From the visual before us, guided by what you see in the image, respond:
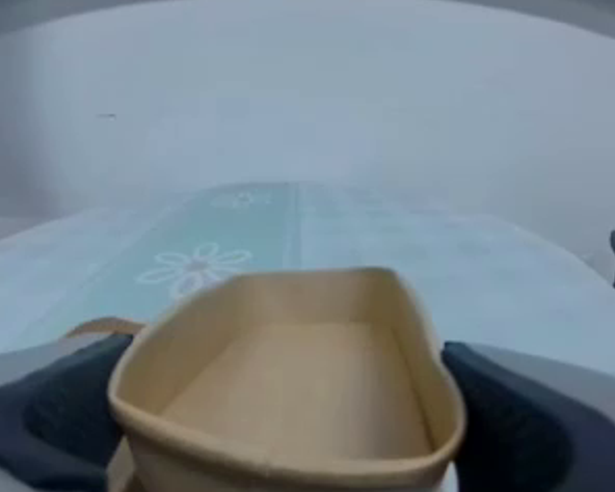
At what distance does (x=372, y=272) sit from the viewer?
0.164m

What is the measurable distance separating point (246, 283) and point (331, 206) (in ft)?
1.838

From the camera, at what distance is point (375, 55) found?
81.1 cm

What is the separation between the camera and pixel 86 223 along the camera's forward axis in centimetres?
58.9

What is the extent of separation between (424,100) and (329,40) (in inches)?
13.68

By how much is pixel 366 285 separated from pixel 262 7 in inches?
36.11

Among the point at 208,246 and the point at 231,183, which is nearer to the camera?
the point at 208,246

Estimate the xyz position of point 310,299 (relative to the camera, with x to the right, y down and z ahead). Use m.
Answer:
(0.002, 0.029, 0.167)

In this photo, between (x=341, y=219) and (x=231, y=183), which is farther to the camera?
(x=231, y=183)

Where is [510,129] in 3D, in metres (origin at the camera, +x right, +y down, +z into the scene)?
(0.700, -0.370, 0.927)

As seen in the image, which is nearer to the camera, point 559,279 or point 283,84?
point 559,279

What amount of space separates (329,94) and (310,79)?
0.070 metres

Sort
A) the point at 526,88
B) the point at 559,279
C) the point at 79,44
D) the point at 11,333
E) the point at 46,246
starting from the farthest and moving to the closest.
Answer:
1. the point at 526,88
2. the point at 79,44
3. the point at 46,246
4. the point at 559,279
5. the point at 11,333

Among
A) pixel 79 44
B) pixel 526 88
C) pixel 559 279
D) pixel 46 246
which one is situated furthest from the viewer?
pixel 526 88

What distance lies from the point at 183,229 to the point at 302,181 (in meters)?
0.469

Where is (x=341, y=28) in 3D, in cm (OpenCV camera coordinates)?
(11.1, -62.8, 77.4)

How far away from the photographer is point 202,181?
0.920 m

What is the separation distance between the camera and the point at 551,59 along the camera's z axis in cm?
84.1

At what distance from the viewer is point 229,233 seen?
0.546m

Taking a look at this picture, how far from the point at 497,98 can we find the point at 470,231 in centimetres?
66.0

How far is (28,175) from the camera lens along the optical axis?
85.7cm

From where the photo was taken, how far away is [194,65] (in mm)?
783

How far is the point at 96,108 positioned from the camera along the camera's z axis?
801mm
